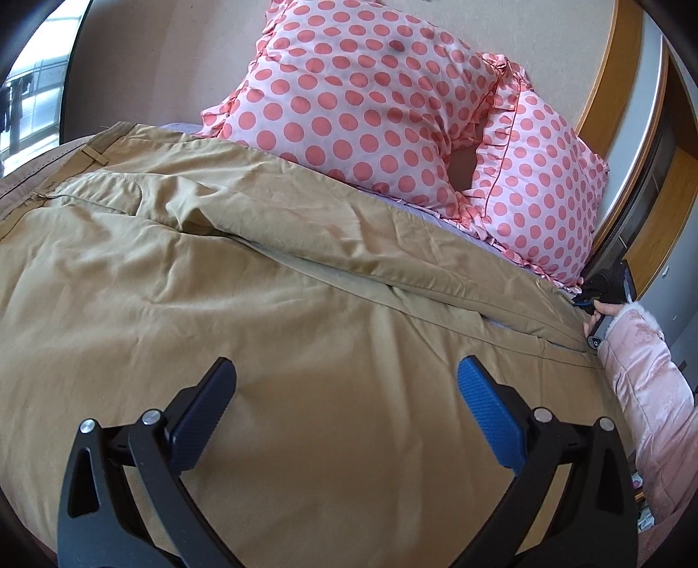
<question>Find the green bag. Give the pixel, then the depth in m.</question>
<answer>The camera can't see the green bag from here.</answer>
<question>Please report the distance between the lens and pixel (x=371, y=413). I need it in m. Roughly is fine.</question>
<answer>around 0.13 meters</answer>
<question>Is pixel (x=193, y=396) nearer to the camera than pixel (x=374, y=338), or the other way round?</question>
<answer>pixel (x=193, y=396)</answer>
